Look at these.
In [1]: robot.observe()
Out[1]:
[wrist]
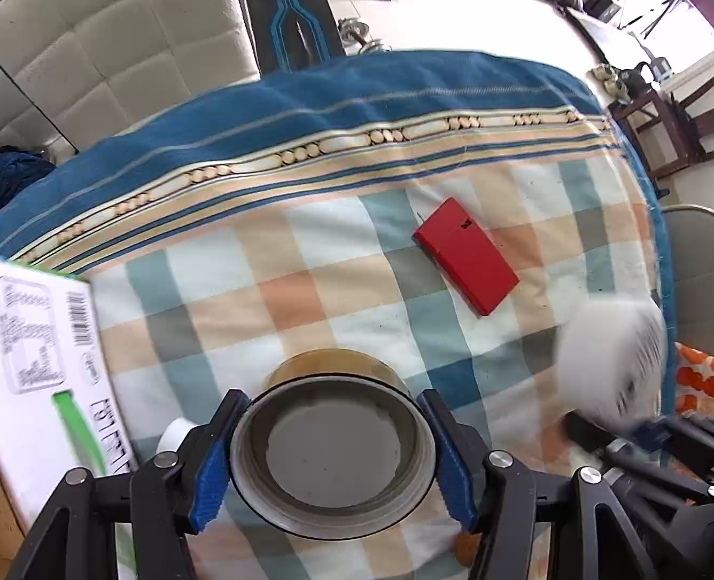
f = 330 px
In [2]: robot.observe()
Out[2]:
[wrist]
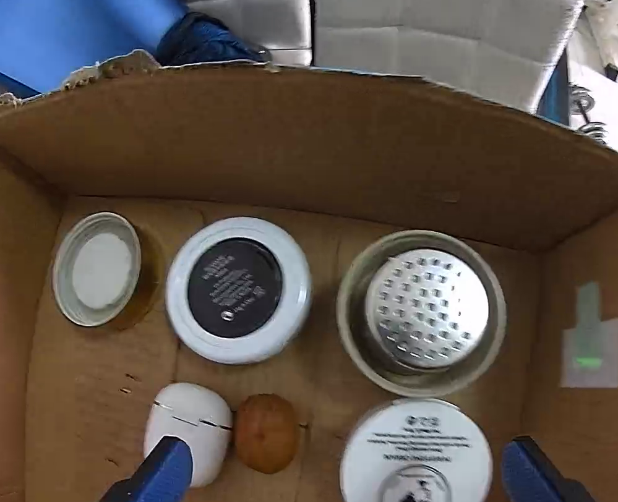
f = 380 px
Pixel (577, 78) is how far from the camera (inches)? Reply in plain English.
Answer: The z-distance from the camera to pixel (577, 78) is 44.9 in.
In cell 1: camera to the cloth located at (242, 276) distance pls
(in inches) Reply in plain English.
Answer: From the look of it, the cloth located at (242, 276) is 7.3 in from the camera.
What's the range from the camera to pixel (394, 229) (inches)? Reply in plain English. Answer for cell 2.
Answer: The photo places pixel (394, 229) at a depth of 8.2 in.
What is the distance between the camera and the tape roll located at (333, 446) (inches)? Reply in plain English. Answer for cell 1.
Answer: The distance between the lens and the tape roll located at (333, 446) is 3.8 in.
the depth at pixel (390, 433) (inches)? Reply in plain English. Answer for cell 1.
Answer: From the look of it, pixel (390, 433) is 3.9 in from the camera.
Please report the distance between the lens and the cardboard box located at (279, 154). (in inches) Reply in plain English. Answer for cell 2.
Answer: The depth of the cardboard box located at (279, 154) is 6.5 in.
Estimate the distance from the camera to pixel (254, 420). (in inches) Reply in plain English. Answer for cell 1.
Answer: In camera coordinates, pixel (254, 420) has a depth of 3.7 in.
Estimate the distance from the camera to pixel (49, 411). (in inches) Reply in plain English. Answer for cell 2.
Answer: Looking through the camera, pixel (49, 411) is about 7.6 in away.
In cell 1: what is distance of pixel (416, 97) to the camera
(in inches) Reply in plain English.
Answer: The depth of pixel (416, 97) is 7.5 in.
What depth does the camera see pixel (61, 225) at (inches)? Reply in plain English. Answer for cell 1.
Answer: Measured from the camera, pixel (61, 225) is 6.4 in away.
